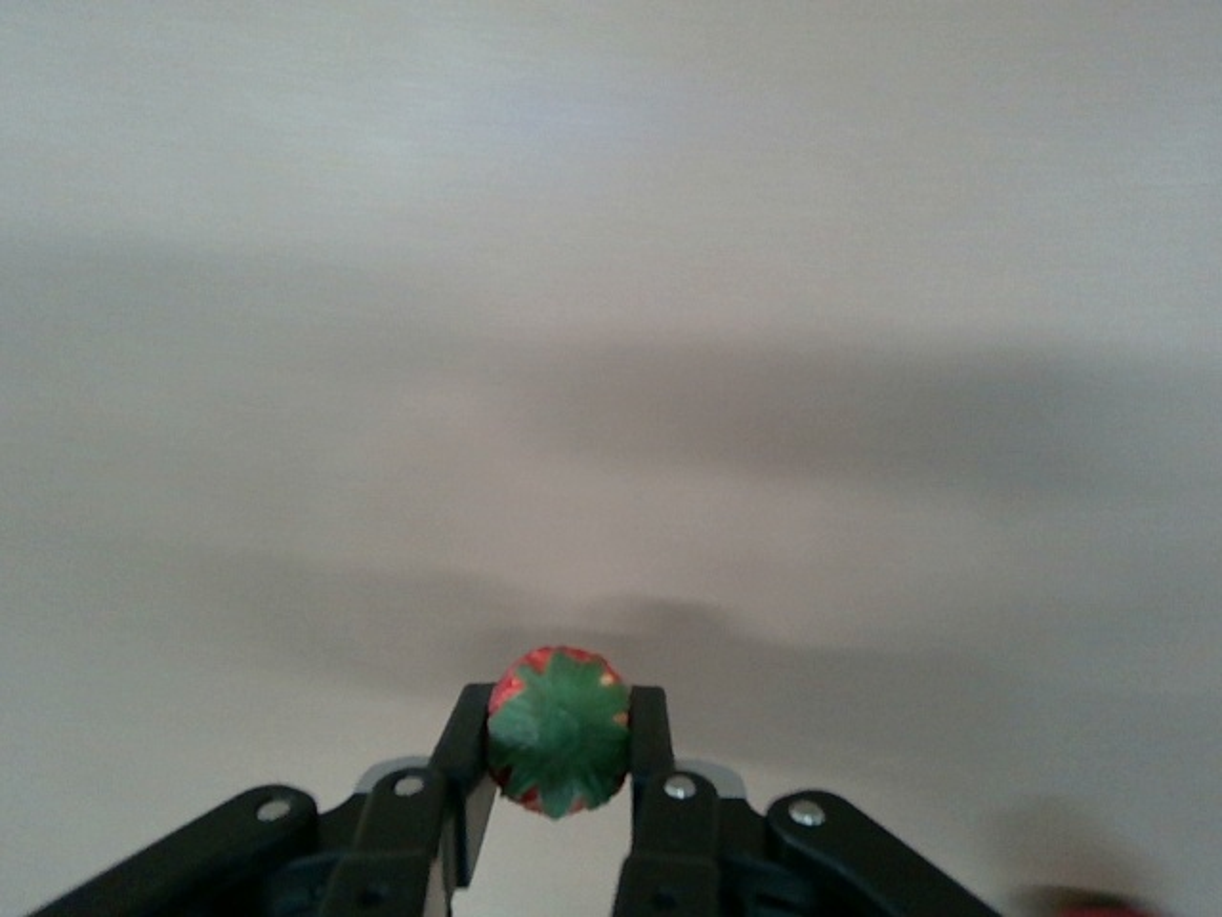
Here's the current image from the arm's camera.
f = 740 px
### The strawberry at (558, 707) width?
Something like 2.5 cm.

